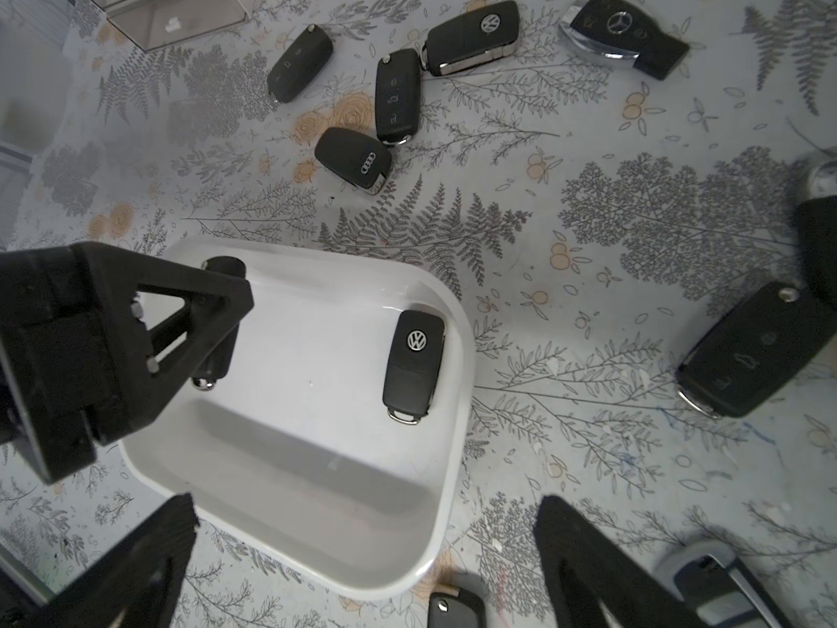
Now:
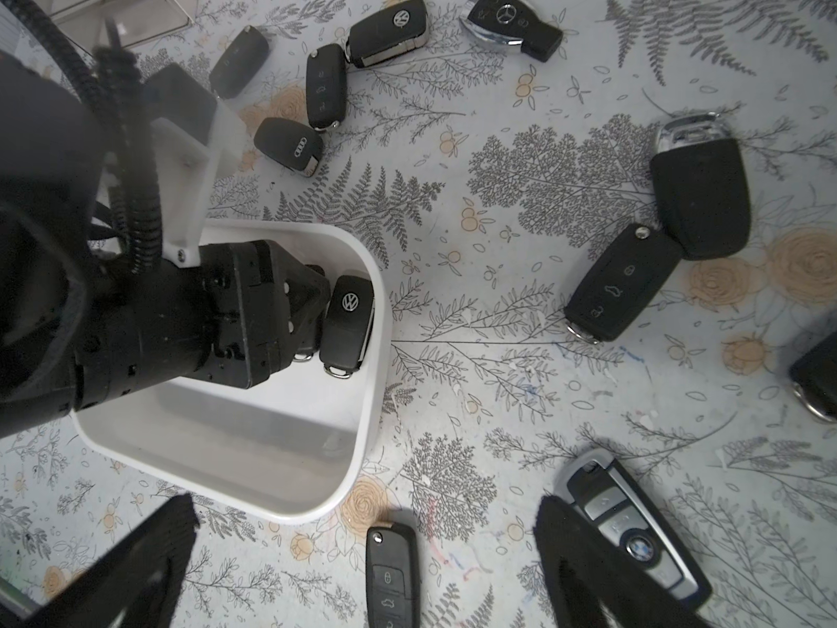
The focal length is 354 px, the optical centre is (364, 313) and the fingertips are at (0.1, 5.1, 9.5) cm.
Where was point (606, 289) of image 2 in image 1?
[737, 357]
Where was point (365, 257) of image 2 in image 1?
[442, 294]
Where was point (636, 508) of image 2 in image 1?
[764, 622]
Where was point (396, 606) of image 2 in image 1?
out of view
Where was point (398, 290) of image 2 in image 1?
[471, 329]
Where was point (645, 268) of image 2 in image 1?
[790, 338]
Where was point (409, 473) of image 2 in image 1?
[477, 535]
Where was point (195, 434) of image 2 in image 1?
[239, 464]
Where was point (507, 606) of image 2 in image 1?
out of view
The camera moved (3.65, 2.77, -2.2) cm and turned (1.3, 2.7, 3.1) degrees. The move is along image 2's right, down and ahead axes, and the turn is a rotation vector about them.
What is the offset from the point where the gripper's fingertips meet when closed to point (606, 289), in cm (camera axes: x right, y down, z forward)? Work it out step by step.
Match in image 1: (737, 357)
Lens distortion: small
With the camera's turn undone = (737, 357) rotated by (-1.3, -2.7, -3.1) degrees = (706, 344)
Shift in x = 706 − 606 = 100 px
Pixels from centre = 706 − 364 = 342 px
Depth = (focal length × move right − pixels from centre × move ahead) ÷ shift = (354 × 3.65 − 342 × (-2.2)) ÷ 100 = (1292.1 − (-752.4)) ÷ 100 = 2044.5 ÷ 100 = 20.4 cm
Right of the camera = (x − centre x) × depth ÷ focal length = (606 − 364) × 20.4 ÷ 354 = 13.9 cm
Down from the camera = (y − centre y) × depth ÷ focal length = (289 − 313) × 20.4 ÷ 354 = -1.4 cm
From the fingertips = (right, down, depth) − fingertips = (13.9, -1.4, 20.4) − (0.1, 5.1, 9.5) = (13.8, -6.5, 10.9) cm
Between the fingers? no
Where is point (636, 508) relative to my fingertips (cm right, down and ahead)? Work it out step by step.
Match in image 1: (764, 622)
Lens distortion: small
With the camera's turn undone = (764, 622) rotated by (-1.3, -2.7, -3.1) degrees = (750, 599)
Shift in x = 750 − 636 = 114 px
Pixels from centre = 750 − 364 = 386 px
Depth = (focal length × move right − pixels from centre × move ahead) ÷ shift = (354 × 3.65 − 386 × (-2.2)) ÷ 114 = (1292.1 − (-849.2)) ÷ 114 = 2141.3 ÷ 114 = 18.8 cm
Right of the camera ≈ 14.5 cm
Down from the camera ≈ 9.7 cm
From the fingertips = (right, down, depth) − fingertips = (14.5, 9.7, 18.8) − (0.1, 5.1, 9.5) = (14.4, 4.6, 9.3) cm
Between the fingers? no
